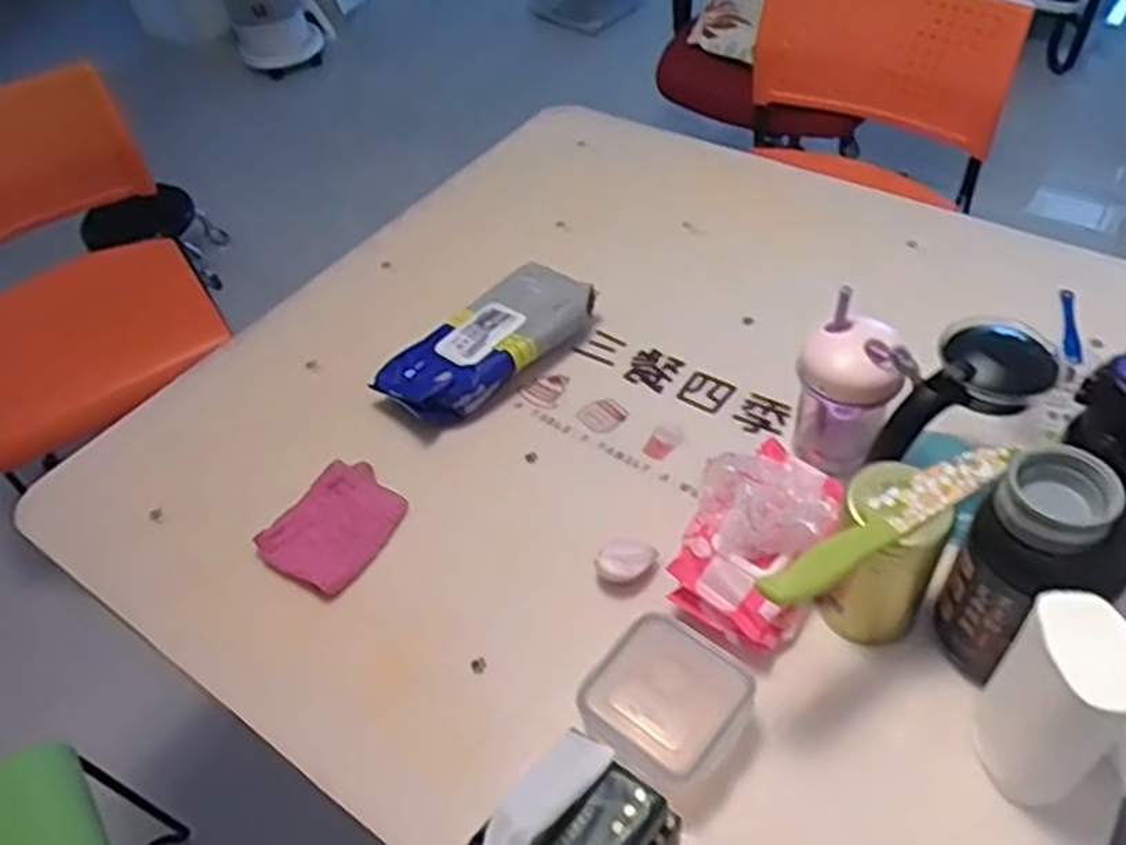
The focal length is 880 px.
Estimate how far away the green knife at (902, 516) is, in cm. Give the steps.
Edges: (768, 601), (999, 447)
Physical span across the line of sight ≈ 20.6 cm
Apparent span = √((999 - 768)² + (601 - 447)²) = 278 px
Depth = focal length · physical span / apparent span = 880 · 20.6 / 278 = 65.2 cm
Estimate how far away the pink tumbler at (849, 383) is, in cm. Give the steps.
Edges: (880, 321), (807, 463)
Physical span across the line of sight ≈ 15.2 cm
Apparent span = √((880 - 807)² + (463 - 321)²) = 160 px
Depth = focal length · physical span / apparent span = 880 · 15.2 / 160 = 83.6 cm
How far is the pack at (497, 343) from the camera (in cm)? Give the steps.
Edges: (407, 409), (587, 282)
Physical span across the line of sight ≈ 25.2 cm
Apparent span = √((587 - 407)² + (409 - 282)²) = 220 px
Depth = focal length · physical span / apparent span = 880 · 25.2 / 220 = 100.8 cm
